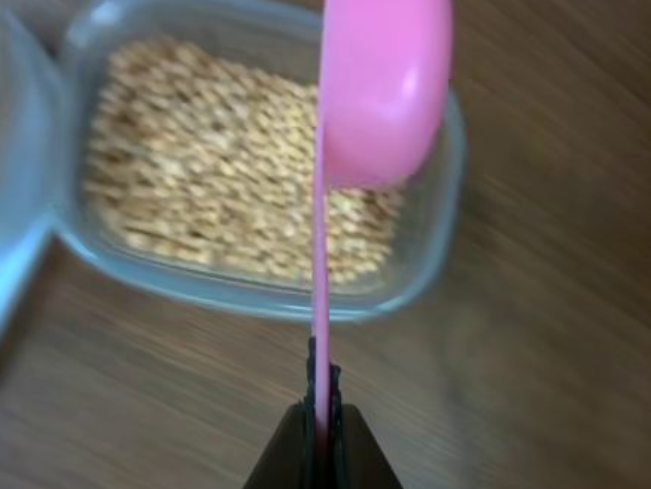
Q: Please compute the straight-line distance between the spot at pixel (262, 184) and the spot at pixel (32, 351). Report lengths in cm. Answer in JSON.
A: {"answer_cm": 14.2}
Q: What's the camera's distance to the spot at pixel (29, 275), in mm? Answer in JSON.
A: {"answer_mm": 237}
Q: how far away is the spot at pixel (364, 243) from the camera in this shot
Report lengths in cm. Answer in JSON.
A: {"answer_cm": 24.1}
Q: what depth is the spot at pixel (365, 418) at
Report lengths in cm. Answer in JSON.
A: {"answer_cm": 27.0}
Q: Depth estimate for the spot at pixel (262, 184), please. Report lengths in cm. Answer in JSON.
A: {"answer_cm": 23.0}
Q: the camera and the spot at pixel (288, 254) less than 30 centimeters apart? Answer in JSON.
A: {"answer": true}
